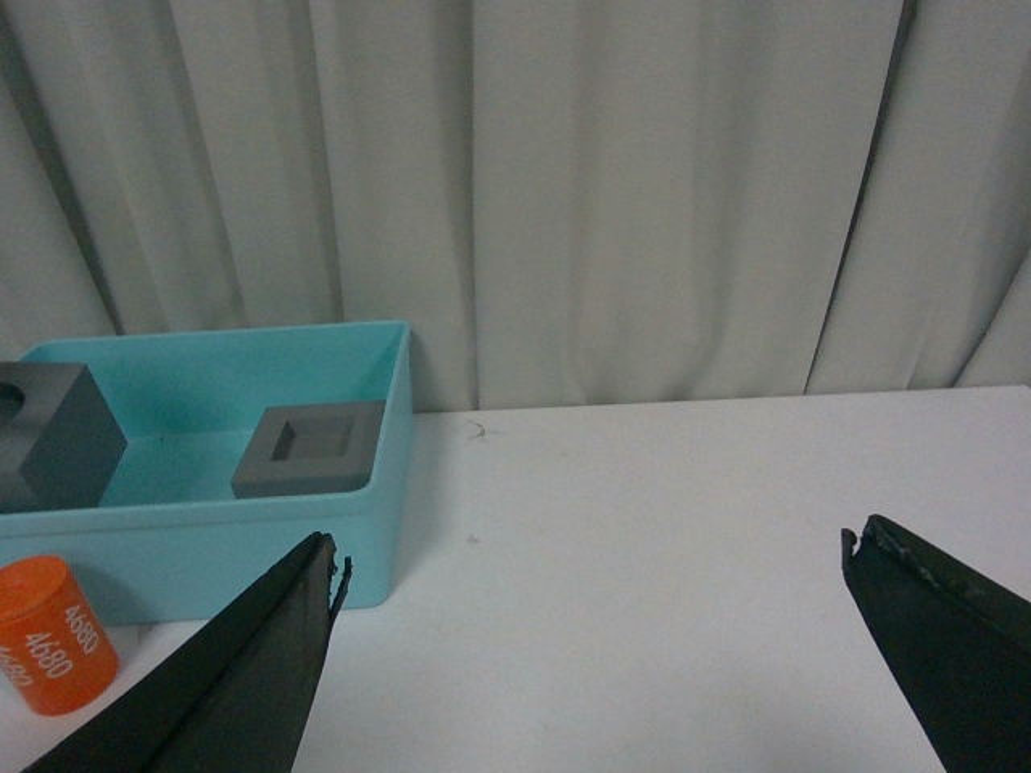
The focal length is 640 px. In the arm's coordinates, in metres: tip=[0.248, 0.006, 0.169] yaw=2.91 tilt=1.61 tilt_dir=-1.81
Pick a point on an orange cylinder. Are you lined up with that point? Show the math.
Orange cylinder: pixel (52, 633)
Spot straight below the gripper: below the picture
Gap right in the picture ≈ -0.257 m
Gap up in the picture ≈ 0.158 m
Picture right, in the arm's axes = (cos(yaw), sin(yaw)) = (cos(2.91), sin(2.91)) = (-0.973, 0.230)
Picture up, in the arm's axes = (-sin(yaw), cos(yaw)) = (-0.230, -0.973)
Move = gap right × picture right + gap up × picture up = -0.257 × (-0.973, 0.230) + 0.158 × (-0.230, -0.973) = (0.214, -0.213) m
Target = tip + move = (0.248, 0.006) + (0.214, -0.213) = (0.462, -0.207) m
Distance to move = √(0.214² + (-0.213)²) = 0.302 m
Lined up (within 0.02 m)? 0.302 ≥ 0.02, so no
